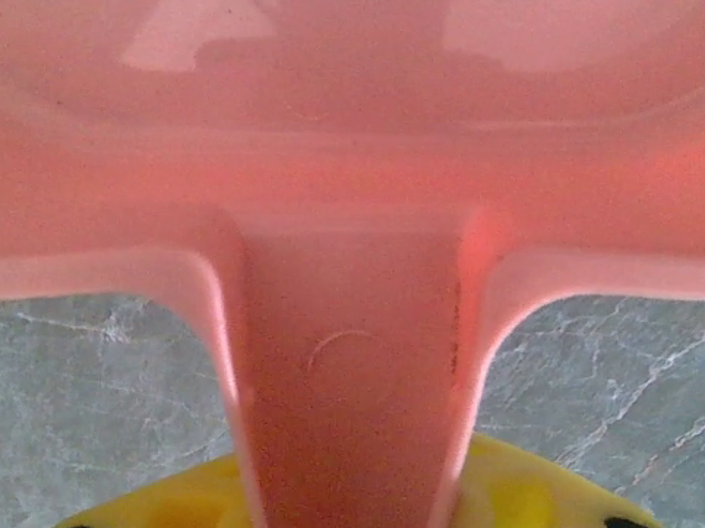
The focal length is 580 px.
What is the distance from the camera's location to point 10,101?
3.04 inches

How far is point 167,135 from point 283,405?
41mm

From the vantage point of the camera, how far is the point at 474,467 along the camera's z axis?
7.5 cm

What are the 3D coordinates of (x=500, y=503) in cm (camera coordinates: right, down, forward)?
(1.9, 3.0, 7.3)

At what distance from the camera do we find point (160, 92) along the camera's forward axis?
8.0 centimetres

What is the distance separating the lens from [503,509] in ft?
0.241

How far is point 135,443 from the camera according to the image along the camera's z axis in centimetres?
14.4

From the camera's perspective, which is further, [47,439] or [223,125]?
[47,439]

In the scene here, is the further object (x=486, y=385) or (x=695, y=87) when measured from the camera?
(x=486, y=385)

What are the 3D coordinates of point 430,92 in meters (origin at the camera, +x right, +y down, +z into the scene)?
(0.011, -0.024, 0.079)

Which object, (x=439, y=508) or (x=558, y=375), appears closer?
(x=439, y=508)

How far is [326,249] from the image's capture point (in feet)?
0.190

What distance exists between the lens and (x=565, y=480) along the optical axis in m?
0.071

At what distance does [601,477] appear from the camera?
162mm

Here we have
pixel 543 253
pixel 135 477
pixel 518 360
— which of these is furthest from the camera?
pixel 135 477

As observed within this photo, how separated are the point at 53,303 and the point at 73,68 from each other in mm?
56

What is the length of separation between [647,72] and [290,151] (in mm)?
50

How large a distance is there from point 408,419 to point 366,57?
47mm

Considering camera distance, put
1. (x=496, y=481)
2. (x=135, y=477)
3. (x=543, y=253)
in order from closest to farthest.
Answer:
(x=543, y=253) → (x=496, y=481) → (x=135, y=477)

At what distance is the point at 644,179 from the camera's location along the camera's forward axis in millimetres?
69

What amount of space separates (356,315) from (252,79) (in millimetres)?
39

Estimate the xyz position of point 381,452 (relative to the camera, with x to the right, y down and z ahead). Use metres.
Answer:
(0.003, 0.021, 0.066)
